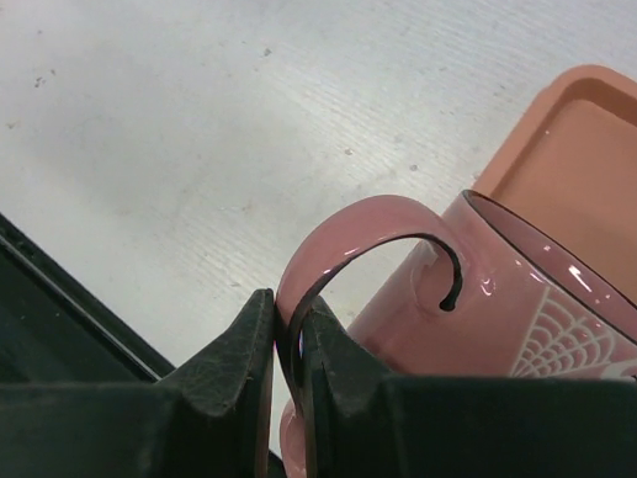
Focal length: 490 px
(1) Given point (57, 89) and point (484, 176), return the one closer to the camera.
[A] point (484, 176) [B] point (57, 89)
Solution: [A] point (484, 176)
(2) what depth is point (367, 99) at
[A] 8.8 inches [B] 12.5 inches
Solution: [B] 12.5 inches
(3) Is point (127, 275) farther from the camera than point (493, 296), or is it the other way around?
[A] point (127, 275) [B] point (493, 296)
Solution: [A] point (127, 275)
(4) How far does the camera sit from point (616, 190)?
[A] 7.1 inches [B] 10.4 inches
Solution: [B] 10.4 inches
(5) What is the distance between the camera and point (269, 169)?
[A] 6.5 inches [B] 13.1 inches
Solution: [B] 13.1 inches
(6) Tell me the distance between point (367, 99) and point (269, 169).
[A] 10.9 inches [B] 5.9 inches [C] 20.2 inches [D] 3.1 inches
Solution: [D] 3.1 inches
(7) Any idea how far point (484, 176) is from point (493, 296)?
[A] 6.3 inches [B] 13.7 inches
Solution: [A] 6.3 inches
